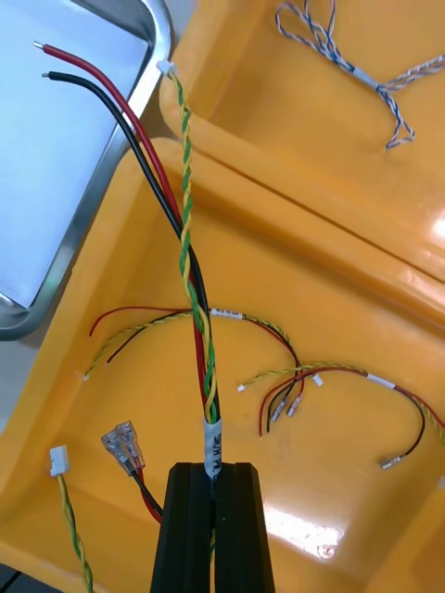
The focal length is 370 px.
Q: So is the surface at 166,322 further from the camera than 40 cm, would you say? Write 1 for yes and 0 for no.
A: 0
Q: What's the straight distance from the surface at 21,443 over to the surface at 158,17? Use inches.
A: Roughly 11.1 in.
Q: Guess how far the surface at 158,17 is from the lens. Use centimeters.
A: Roughly 22.1 cm.
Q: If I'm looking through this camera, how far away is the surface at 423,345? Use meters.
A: Roughly 0.278 m.
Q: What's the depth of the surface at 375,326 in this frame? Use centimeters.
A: Roughly 27.7 cm.
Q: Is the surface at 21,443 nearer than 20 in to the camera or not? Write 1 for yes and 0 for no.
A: 1
